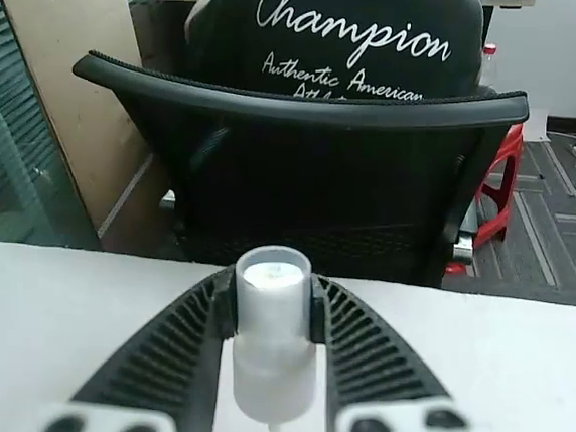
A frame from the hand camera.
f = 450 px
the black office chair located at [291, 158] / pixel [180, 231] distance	29.2 cm
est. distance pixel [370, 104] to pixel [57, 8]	96.5 cm
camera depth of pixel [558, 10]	151.2 cm
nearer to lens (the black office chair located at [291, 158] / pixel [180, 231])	The black office chair located at [291, 158]
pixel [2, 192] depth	112.2 cm
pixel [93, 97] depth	121.4 cm
